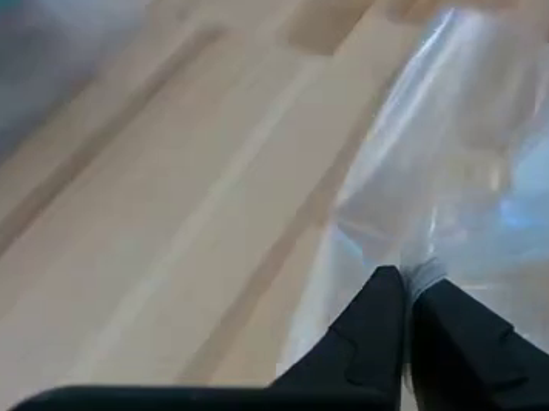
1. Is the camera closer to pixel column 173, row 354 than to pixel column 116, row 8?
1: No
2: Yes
2
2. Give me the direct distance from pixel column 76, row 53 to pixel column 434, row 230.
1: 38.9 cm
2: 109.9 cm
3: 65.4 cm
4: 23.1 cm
4
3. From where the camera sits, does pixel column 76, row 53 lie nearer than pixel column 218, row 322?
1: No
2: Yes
1
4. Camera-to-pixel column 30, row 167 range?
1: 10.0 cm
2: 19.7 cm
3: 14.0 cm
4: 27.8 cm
4
